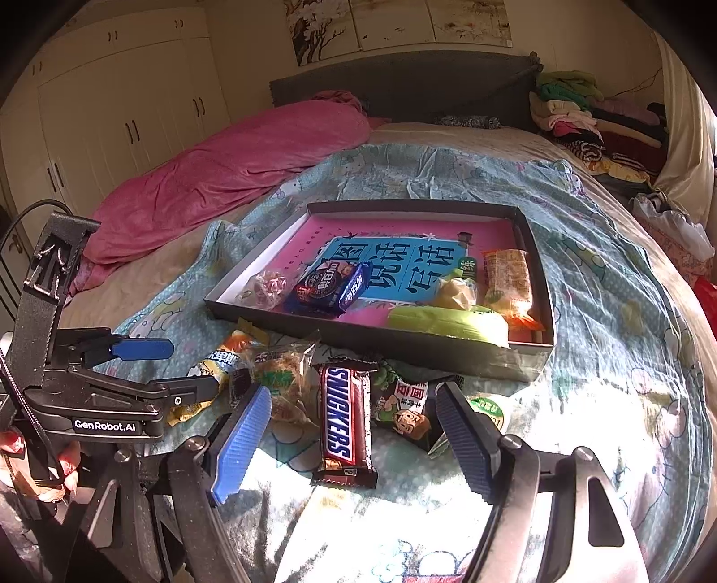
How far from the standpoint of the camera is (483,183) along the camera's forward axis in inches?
17.79

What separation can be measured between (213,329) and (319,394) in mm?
143

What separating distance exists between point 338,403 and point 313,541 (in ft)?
0.29

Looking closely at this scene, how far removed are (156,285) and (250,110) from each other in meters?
2.63

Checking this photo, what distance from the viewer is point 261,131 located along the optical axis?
0.67 m

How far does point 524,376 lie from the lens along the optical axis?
160 millimetres

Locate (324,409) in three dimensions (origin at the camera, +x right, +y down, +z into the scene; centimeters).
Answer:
(-1.8, 5.6, 15.4)

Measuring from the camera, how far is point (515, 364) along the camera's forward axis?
154mm

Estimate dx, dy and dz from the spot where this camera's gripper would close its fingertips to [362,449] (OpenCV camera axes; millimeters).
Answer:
(3, 42, 16)

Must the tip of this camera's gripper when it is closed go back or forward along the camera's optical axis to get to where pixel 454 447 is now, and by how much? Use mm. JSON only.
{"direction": "back", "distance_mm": 40}

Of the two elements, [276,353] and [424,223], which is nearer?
[276,353]

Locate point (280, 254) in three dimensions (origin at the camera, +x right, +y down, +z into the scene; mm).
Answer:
(-96, -76, 337)

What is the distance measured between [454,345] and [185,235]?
24.83 inches

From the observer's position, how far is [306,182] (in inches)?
22.91

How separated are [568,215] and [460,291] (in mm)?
328

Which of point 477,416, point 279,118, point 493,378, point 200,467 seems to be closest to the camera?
point 200,467

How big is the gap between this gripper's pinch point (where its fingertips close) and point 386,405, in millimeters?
40

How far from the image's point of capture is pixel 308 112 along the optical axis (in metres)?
0.74

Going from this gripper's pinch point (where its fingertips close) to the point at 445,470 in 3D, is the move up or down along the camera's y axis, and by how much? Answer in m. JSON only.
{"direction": "down", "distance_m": 0.055}

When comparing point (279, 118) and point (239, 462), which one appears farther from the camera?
point (279, 118)

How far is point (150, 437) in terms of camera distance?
0.319 feet

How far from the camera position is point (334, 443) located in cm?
14.7

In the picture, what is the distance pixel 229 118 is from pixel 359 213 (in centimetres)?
293.7

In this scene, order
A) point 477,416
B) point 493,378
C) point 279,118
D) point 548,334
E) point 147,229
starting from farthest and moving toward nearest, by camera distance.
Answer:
1. point 279,118
2. point 147,229
3. point 493,378
4. point 548,334
5. point 477,416

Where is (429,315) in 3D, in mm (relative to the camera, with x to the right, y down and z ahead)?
(46, 1, 168)

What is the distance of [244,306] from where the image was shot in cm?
23.5
